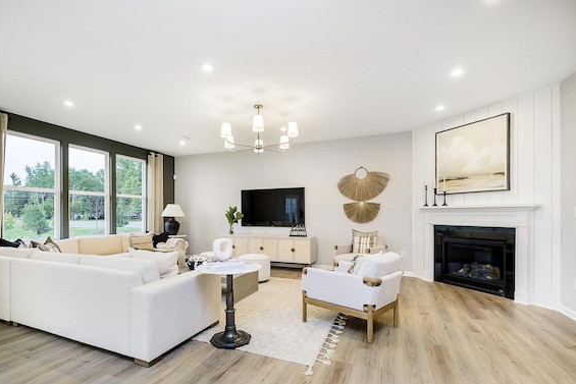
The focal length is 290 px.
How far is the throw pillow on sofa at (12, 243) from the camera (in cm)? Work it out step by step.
Edge pixels: (0, 244), (28, 245)
Actual span ≈ 36.7 cm
Apparent span = √((28 − 0)² + (245 − 244)²) = 28 px
Distance = focal length × actual span / apparent span = 290 × 36.7 / 28 = 380.1 cm
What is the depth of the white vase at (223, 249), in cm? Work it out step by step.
Edge pixels: (223, 237), (223, 261)
Actual span ≈ 22.9 cm
Apparent span = 261 − 237 = 24 px
Distance = focal length × actual span / apparent span = 290 × 22.9 / 24 = 276.7 cm
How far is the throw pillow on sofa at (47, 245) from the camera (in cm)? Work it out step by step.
Edge pixels: (29, 243), (59, 246)
Actual span ≈ 36.5 cm
Apparent span = √((59 − 29)² + (246 − 243)²) = 30 px
Distance = focal length × actual span / apparent span = 290 × 36.5 / 30 = 352.8 cm
